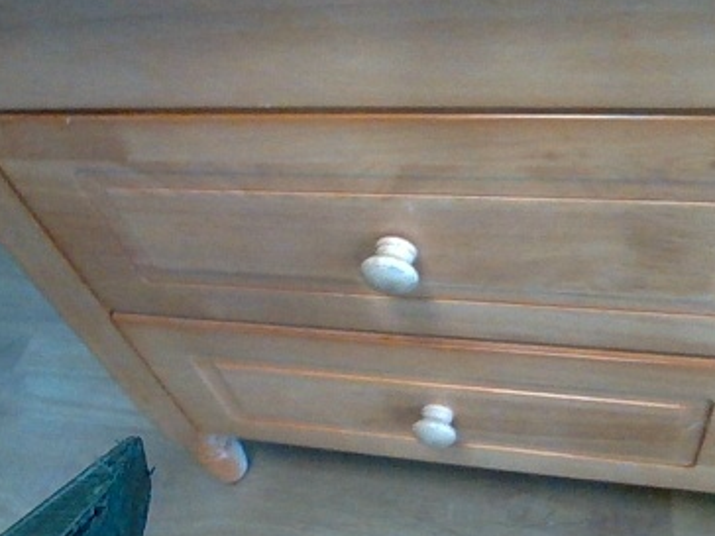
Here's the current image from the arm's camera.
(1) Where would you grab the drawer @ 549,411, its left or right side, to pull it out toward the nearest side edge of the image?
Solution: Right
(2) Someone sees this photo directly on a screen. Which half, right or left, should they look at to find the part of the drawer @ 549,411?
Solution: Right
